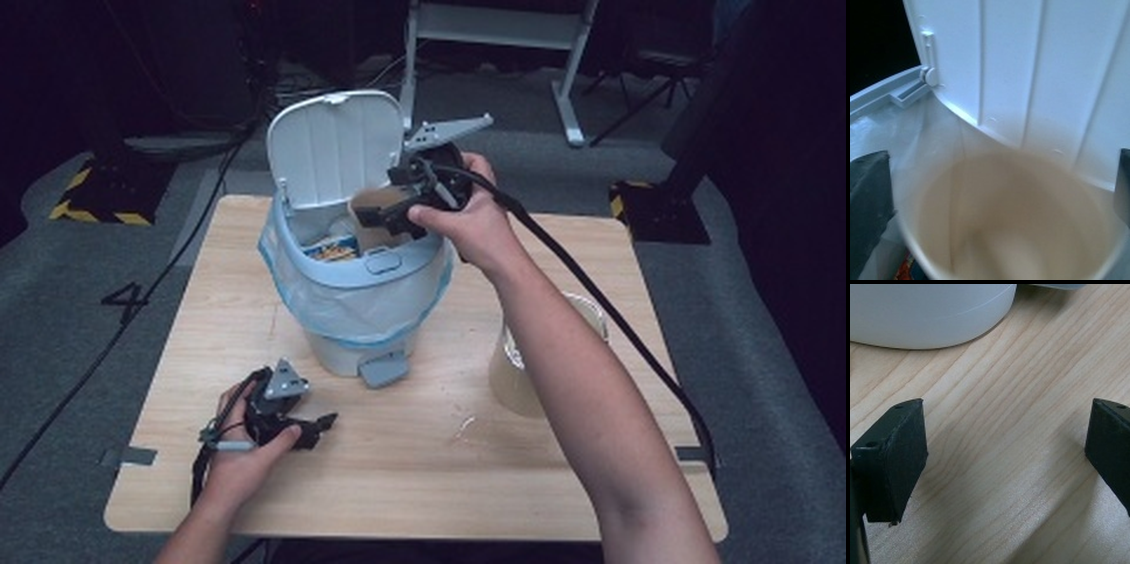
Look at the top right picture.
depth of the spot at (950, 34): 155 mm
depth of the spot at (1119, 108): 118 mm
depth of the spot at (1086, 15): 106 mm
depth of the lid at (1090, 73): 118 mm
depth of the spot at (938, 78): 182 mm
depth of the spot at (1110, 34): 104 mm
